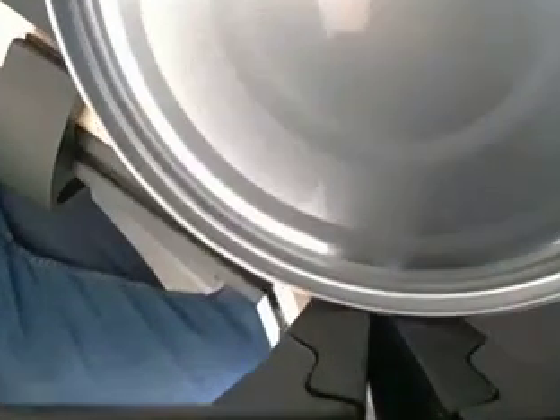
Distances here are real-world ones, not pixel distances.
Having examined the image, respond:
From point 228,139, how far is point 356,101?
22 millimetres

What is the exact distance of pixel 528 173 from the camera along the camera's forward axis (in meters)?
0.09

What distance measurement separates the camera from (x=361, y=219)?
93 mm

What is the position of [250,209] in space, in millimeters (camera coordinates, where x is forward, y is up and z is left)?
(94, 0, 5)

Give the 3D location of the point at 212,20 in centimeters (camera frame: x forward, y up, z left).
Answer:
(9.2, 3.0, 1.1)

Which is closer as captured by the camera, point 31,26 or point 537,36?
point 537,36

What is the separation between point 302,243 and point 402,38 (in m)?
0.04

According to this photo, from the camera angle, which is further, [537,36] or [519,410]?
[537,36]

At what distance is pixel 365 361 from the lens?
0.07m

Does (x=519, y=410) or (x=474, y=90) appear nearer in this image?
(x=519, y=410)

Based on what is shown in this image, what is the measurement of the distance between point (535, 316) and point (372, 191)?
0.321 ft

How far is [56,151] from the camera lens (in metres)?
0.19

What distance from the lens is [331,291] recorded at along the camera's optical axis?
0.09m

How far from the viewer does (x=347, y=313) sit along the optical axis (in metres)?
0.08

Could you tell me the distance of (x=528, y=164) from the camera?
8.8 cm

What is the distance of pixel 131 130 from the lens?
92mm

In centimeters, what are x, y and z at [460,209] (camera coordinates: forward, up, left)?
(9.0, 0.0, -2.8)

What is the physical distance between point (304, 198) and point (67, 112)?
0.12 metres

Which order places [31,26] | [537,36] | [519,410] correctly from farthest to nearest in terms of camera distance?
1. [31,26]
2. [537,36]
3. [519,410]

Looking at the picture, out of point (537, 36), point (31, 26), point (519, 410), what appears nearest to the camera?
point (519, 410)

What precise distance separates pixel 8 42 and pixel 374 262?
0.15m

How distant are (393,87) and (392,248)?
0.084 feet

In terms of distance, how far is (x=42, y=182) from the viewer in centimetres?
20.0
